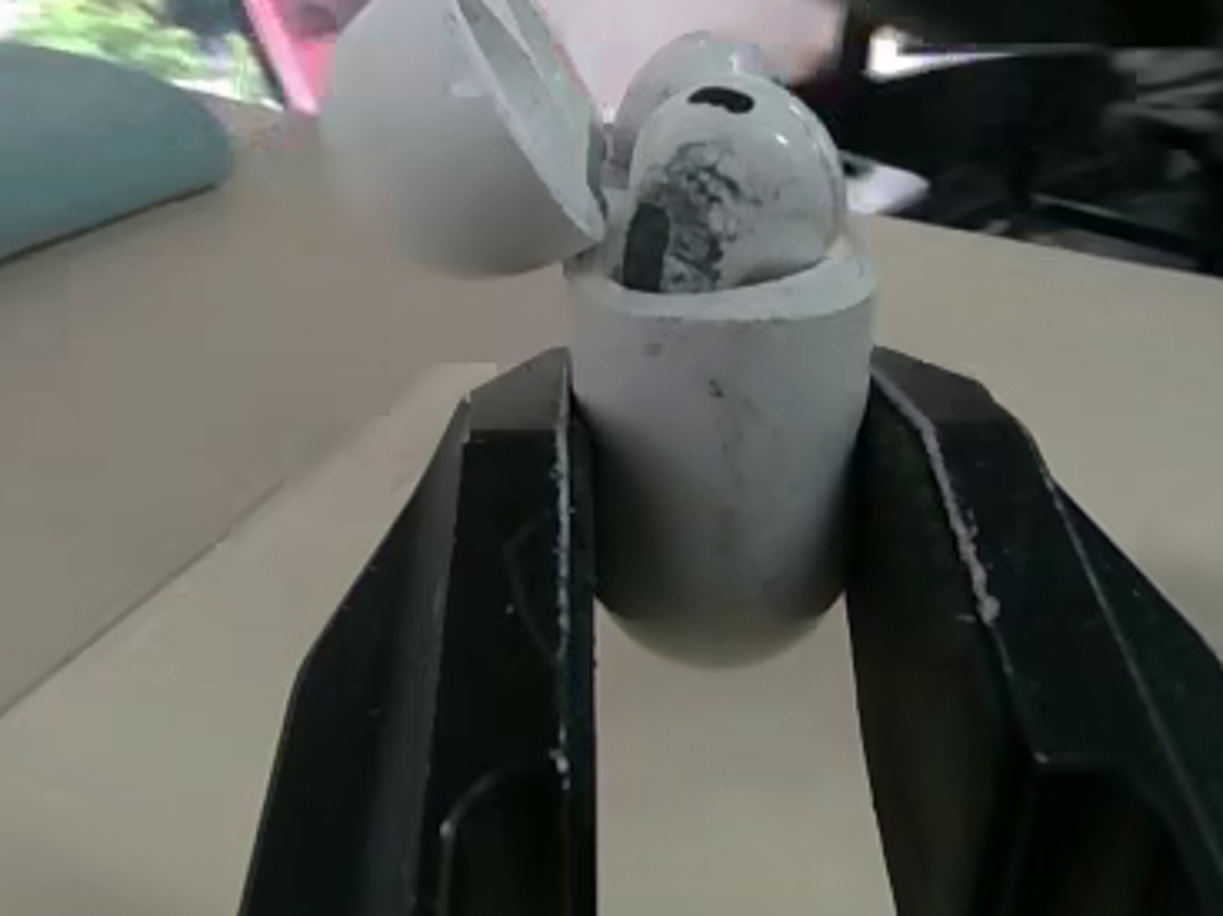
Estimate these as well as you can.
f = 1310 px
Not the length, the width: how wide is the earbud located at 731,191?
About 1.3 centimeters
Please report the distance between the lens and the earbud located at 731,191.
About 8.0 centimeters
